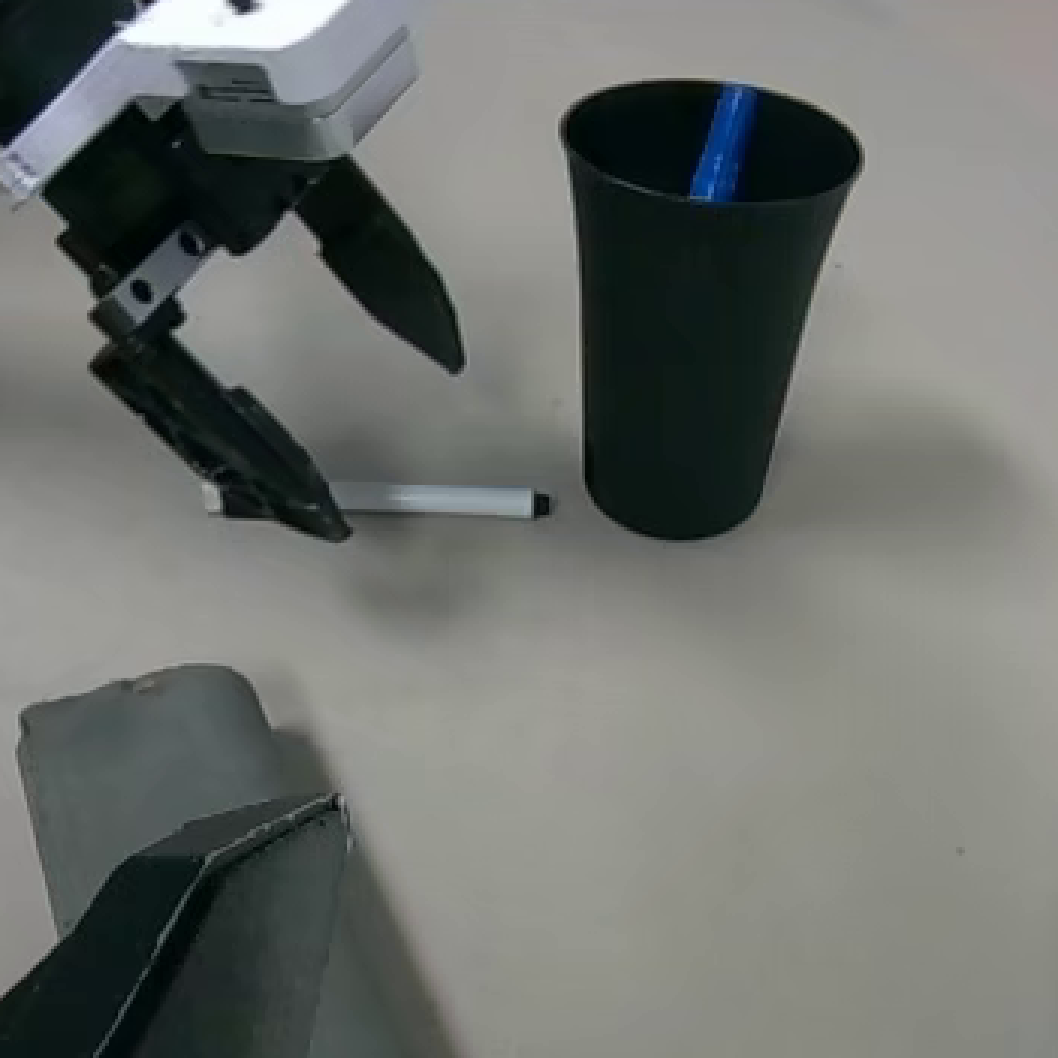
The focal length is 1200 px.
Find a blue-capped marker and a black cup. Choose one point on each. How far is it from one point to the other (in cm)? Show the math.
Blue-capped marker: at (718, 140), depth ≈ 32.4 cm
Black cup: at (706, 302), depth ≈ 29.5 cm
Difference in the image plane ≈ 5.5 cm
Depth difference = 32.4 - 29.5 = 2.9 cm
Straight-line distance = sqrt(difference in the image plane^2 + depth difference^2) = sqrt(5.5^2 + 2.9^2) = 6.2 cm
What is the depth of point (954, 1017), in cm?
25.1
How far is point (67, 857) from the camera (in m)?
0.233
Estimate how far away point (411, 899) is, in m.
0.264
